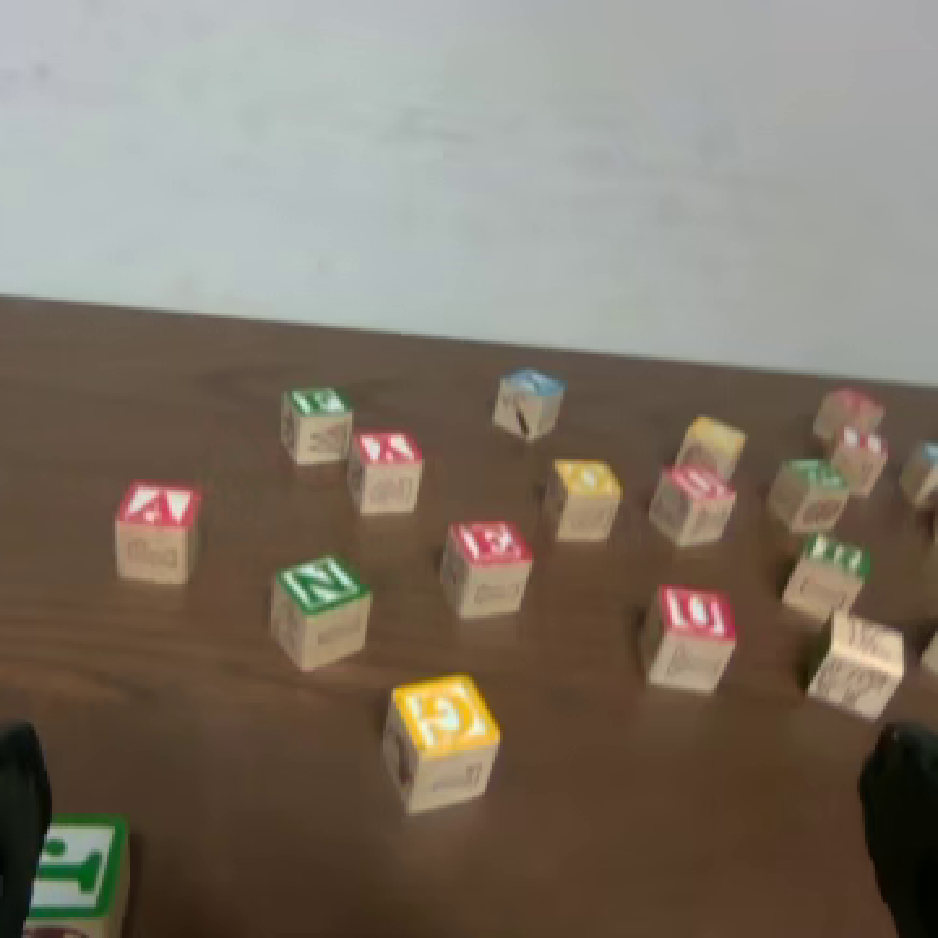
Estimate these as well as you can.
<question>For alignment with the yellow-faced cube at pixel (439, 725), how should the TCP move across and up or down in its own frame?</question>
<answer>left 0.3 cm; down 13.1 cm</answer>
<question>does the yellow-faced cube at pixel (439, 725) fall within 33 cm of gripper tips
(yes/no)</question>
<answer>yes</answer>
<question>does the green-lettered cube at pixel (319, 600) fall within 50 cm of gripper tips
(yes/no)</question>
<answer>yes</answer>
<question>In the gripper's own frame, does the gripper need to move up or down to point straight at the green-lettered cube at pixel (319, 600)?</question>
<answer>down</answer>
